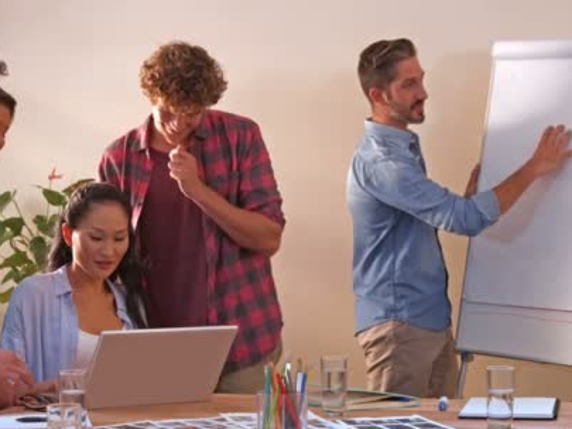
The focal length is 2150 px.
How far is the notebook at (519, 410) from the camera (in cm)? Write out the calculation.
Edge pixels: (462, 407), (558, 408)
Real size across the line of sight ≈ 22.0 cm
Size in pixels = √((558 - 462)² + (408 - 407)²) = 96 px
Depth = focal length × real size / size in pixels = 2150 × 22.0 / 96 = 492.7 cm
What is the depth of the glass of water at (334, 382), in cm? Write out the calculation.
Edge pixels: (333, 355), (333, 416)
Real size across the line of sight ≈ 14.1 cm
Size in pixels = 416 - 355 = 61 px
Depth = focal length × real size / size in pixels = 2150 × 14.1 / 61 = 497.0 cm
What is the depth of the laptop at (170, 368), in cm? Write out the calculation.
Edge pixels: (86, 371), (224, 363)
Real size across the line of sight ≈ 32.9 cm
Size in pixels = √((224 - 86)² + (371 - 363)²) = 138 px
Depth = focal length × real size / size in pixels = 2150 × 32.9 / 138 = 512.6 cm
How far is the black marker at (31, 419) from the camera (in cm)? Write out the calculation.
Edge pixels: (15, 419), (47, 419)
Real size across the line of sight ≈ 6.9 cm
Size in pixels = 47 - 15 = 32 px
Depth = focal length × real size / size in pixels = 2150 × 6.9 / 32 = 463.6 cm
